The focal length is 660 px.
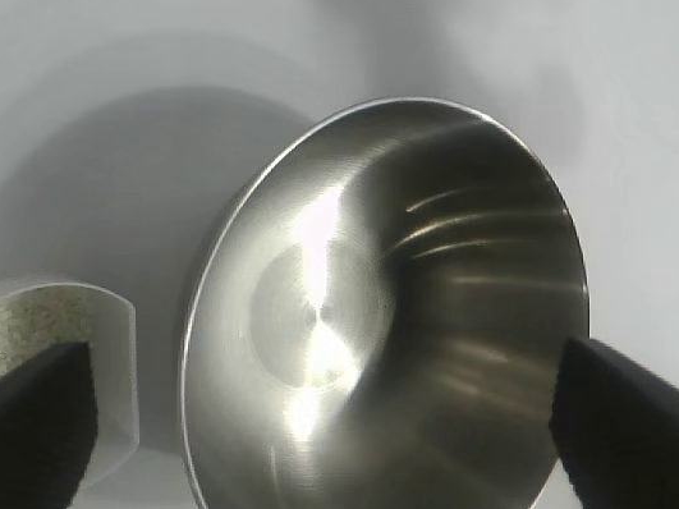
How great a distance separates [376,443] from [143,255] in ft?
0.50

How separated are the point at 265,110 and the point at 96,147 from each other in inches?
3.44

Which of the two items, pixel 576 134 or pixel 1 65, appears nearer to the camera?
pixel 1 65

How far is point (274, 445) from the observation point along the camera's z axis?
0.34 metres

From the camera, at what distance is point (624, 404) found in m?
0.10

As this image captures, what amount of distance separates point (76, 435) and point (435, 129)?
21.9 centimetres

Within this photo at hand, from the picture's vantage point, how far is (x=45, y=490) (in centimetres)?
10.5

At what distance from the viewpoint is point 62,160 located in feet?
0.95

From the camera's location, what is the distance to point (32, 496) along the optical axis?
10.1 cm

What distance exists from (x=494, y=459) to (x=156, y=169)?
21.1 cm

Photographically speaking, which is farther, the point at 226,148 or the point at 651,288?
the point at 651,288

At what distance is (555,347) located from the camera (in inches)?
12.55

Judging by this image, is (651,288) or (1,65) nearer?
(1,65)

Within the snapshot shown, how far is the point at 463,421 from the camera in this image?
0.34 metres

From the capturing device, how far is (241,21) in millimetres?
330

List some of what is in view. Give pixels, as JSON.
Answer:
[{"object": "rice container", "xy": [27, 340]}]

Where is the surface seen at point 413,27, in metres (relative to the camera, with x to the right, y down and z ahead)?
(0.044, -0.134, 0.386)

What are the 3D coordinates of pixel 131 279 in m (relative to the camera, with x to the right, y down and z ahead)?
(-0.098, 0.012, 0.310)
